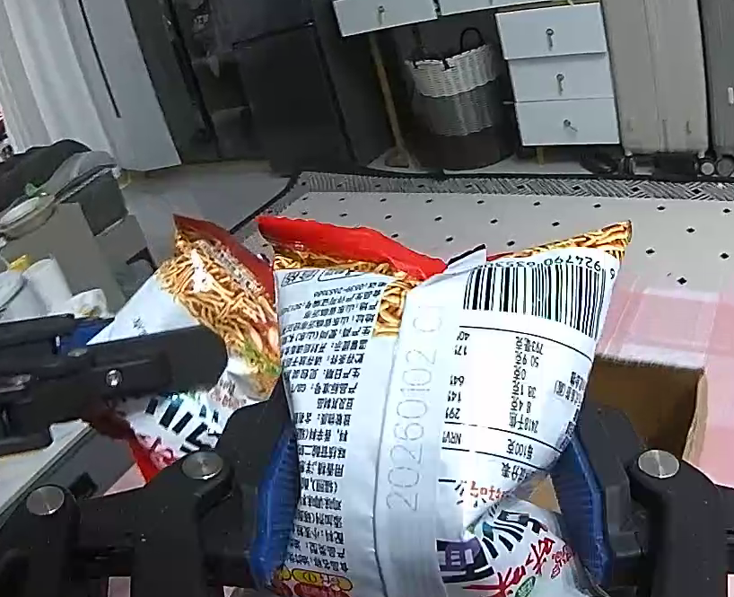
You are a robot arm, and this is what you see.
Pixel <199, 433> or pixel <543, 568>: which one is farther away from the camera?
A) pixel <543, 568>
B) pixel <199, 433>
B) pixel <199, 433>
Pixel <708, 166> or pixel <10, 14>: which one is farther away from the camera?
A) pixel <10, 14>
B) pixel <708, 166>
A) pixel <10, 14>
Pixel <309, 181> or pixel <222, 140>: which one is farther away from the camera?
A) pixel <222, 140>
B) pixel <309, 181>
A) pixel <222, 140>
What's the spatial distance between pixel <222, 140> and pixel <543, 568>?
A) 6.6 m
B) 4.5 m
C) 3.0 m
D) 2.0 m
C) 3.0 m
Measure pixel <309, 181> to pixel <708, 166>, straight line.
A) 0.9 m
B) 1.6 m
B) 1.6 m
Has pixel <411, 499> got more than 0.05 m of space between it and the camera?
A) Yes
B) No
A) Yes
